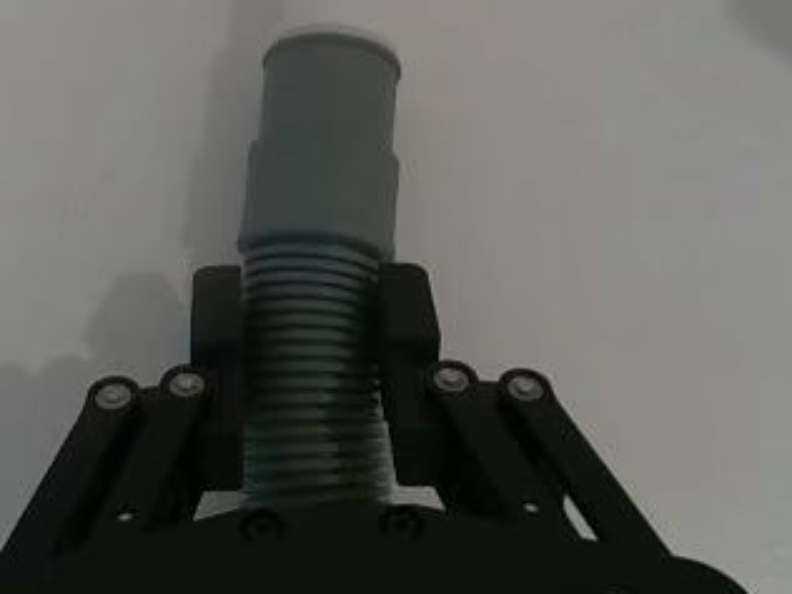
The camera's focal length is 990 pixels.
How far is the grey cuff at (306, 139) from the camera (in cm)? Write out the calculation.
True span ≈ 2.5 cm
Endpoints: (255, 136), (393, 145)
Apparent span = √((393 - 255)² + (145 - 136)²) = 138 px
Depth = focal length · true span / apparent span = 990 · 2.5 / 138 = 17.9 cm
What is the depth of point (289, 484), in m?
0.16
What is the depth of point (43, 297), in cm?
19.0
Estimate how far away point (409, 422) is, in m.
0.15
